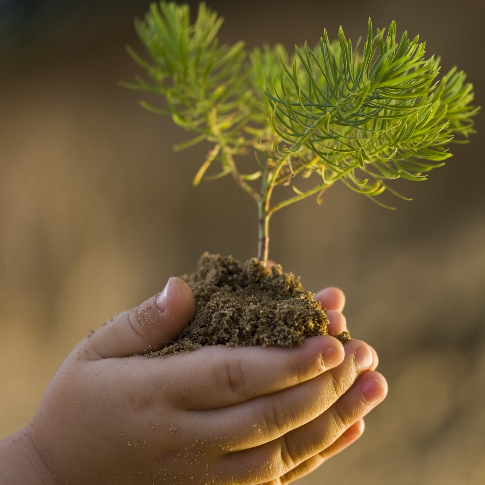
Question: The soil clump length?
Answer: Taking its longest dimension, the soil clump measures about 60 millimeters.

